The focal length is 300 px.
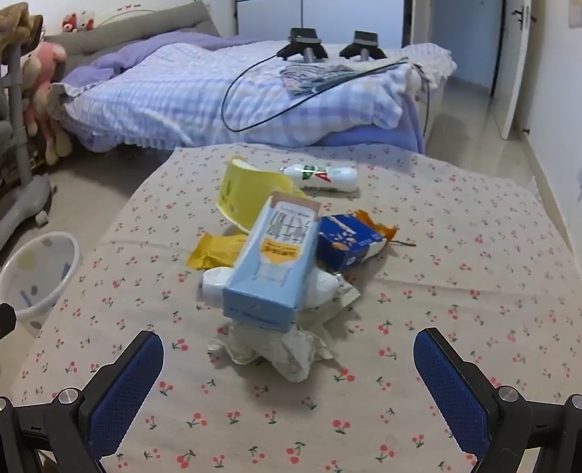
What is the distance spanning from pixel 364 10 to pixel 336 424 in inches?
95.02

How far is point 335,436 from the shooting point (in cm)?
19.2

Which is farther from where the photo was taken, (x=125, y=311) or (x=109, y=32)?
(x=109, y=32)

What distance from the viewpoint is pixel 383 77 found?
0.471 m

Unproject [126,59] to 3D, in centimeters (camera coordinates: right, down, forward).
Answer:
(-88.9, -96.0, 123.1)

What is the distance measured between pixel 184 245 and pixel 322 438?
0.899 feet

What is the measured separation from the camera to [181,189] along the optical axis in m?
0.467

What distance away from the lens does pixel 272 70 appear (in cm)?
68.8

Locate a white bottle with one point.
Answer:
(218, 283)

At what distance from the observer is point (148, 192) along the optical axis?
19.08 inches

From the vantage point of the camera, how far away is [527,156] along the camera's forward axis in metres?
1.388

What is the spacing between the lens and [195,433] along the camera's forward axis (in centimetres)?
19.2

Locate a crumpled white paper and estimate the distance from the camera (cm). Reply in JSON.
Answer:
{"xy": [273, 351], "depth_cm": 20.8}

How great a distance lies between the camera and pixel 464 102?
86.70 inches

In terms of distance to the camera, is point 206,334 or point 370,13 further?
point 370,13

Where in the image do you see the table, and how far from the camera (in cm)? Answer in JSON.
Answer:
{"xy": [470, 313], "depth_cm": 27.7}

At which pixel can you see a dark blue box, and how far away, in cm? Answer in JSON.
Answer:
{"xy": [348, 238], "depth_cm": 29.8}

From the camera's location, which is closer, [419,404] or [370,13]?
[419,404]

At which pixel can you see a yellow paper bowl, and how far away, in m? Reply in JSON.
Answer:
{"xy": [246, 191], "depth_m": 0.308}

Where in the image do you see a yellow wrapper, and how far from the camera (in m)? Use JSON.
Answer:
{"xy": [214, 248], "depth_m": 0.321}

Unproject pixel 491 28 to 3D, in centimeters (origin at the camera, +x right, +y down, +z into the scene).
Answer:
(220.7, -231.8, 213.2)

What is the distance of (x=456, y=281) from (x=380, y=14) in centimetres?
219.5

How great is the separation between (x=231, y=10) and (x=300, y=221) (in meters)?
2.900
